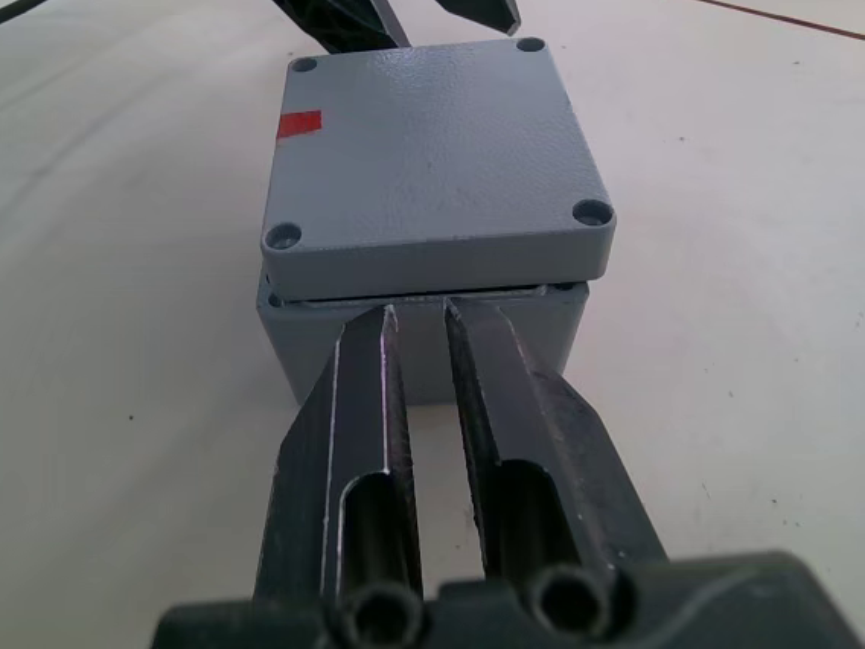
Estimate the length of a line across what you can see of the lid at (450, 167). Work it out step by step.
Actual span ≈ 6.4 cm
Endpoints: (270, 182), (591, 156)
Apparent span = √((591 − 270)² + (182 − 156)²) = 322 px
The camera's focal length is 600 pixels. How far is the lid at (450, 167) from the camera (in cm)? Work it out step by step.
Depth = focal length × actual span / apparent span = 600 × 6.4 / 322 = 11.9 cm
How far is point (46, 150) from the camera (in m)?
0.227
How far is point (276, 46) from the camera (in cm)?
27.6
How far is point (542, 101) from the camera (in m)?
0.131
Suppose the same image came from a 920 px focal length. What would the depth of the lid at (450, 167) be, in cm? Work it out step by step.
Depth = focal length × actual span / apparent span = 920 × 6.4 / 322 = 18.3 cm
